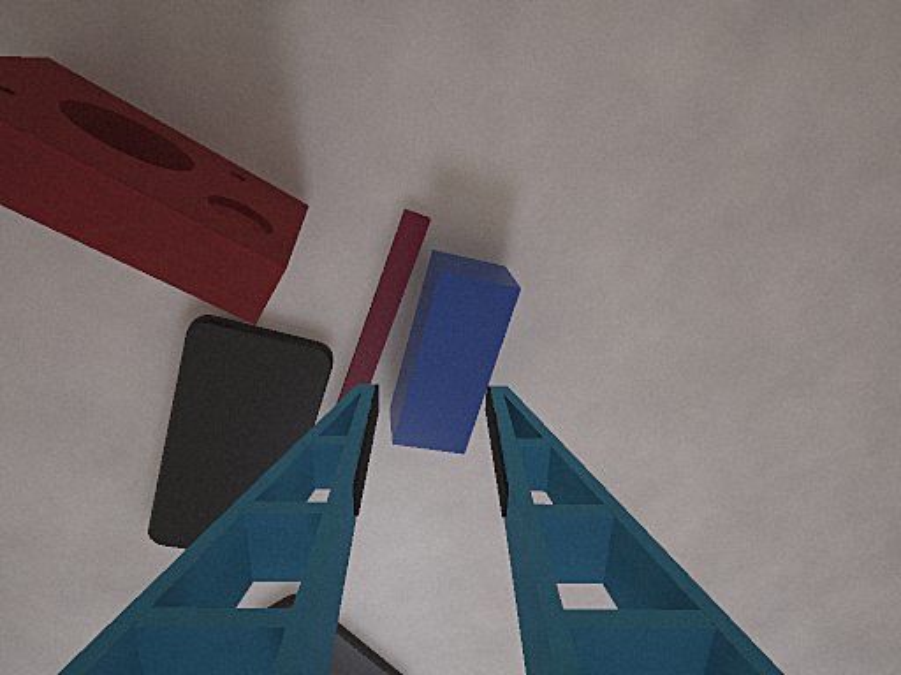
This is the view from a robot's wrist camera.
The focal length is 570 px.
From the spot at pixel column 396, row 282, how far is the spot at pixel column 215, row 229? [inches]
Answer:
4.4
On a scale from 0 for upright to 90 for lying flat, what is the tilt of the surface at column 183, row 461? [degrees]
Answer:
90
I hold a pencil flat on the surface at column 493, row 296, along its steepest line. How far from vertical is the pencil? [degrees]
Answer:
90
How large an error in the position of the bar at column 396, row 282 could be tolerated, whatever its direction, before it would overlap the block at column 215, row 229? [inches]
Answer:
1.6
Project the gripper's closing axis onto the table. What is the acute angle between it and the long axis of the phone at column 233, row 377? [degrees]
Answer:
72
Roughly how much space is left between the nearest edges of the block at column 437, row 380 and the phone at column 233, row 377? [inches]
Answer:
1.4
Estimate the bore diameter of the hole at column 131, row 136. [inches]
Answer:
1.7
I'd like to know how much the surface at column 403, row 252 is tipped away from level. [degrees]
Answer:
1
